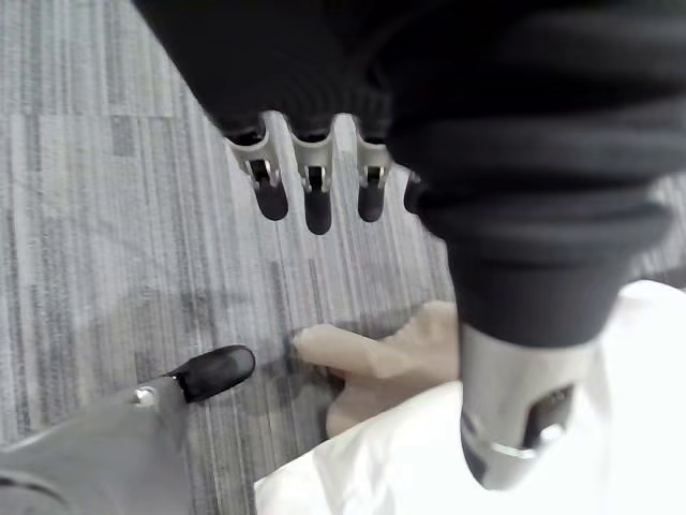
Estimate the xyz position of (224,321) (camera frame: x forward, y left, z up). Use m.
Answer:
(0.552, 0.216, -0.091)

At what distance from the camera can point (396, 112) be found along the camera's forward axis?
0.209ft

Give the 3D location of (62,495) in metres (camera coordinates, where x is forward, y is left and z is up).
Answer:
(0.176, 0.159, -0.125)

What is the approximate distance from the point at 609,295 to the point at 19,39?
817 mm

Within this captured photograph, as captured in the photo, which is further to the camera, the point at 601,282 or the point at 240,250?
the point at 240,250

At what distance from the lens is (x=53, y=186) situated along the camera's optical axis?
19.44 inches

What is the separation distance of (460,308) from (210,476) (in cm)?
58.8

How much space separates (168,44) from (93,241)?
0.569 m

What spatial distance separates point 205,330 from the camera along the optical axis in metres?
0.540

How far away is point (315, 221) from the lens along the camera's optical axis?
0.190 metres

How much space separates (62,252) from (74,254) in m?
0.015

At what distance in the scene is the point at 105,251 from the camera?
0.509 metres

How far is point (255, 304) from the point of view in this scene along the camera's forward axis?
572 mm

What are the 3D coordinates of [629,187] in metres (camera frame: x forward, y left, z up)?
(0.053, -0.045, 0.013)

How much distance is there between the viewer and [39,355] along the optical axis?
460mm

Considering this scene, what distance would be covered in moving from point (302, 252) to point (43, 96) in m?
0.473

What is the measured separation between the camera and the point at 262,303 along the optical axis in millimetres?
576

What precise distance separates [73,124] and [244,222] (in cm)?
29.7

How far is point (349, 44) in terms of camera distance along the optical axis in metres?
0.060

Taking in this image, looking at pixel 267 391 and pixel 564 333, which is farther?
pixel 267 391

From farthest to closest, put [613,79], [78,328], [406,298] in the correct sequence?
[406,298] > [78,328] > [613,79]

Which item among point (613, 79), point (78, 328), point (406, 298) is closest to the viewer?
point (613, 79)

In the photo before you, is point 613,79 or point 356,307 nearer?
point 613,79
